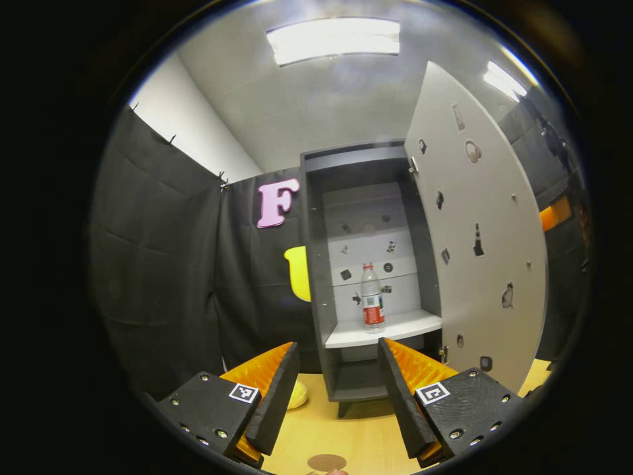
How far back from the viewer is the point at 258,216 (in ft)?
4.11

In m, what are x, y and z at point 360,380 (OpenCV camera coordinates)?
(0.132, 0.548, 0.537)

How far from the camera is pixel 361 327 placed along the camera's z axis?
2.074 feet

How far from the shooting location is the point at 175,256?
100.2 cm

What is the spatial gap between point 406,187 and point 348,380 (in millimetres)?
837

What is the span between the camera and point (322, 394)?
2.045 feet

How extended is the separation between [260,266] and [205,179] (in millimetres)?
926

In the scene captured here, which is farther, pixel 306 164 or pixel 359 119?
pixel 359 119

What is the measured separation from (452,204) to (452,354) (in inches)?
16.10

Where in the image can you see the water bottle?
[372, 298]

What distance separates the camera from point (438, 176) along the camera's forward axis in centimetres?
40.0

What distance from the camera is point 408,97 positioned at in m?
1.82

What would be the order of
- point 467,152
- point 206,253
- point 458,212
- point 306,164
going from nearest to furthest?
1. point 467,152
2. point 458,212
3. point 306,164
4. point 206,253

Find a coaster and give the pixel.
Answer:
(326, 462)

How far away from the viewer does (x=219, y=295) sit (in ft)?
3.72

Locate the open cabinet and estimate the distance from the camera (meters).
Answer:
(313, 277), 0.549 meters

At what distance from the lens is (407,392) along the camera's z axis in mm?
70

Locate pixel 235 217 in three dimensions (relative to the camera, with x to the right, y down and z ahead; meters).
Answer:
(-0.547, -0.152, 1.324)

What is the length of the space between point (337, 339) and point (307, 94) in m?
2.72

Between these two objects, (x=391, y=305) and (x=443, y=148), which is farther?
(x=391, y=305)
